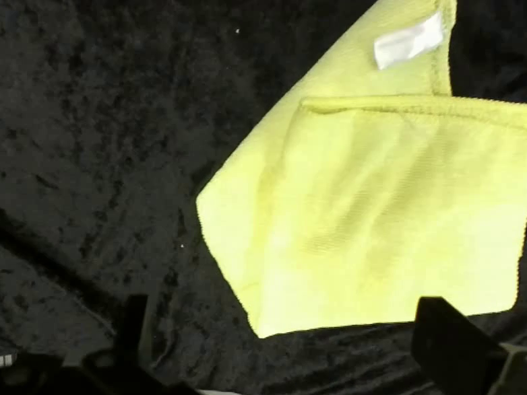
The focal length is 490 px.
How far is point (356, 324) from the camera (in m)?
0.336
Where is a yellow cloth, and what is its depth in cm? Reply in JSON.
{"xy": [384, 208], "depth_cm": 29.1}
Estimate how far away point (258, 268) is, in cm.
31.8
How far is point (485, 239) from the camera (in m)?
0.295
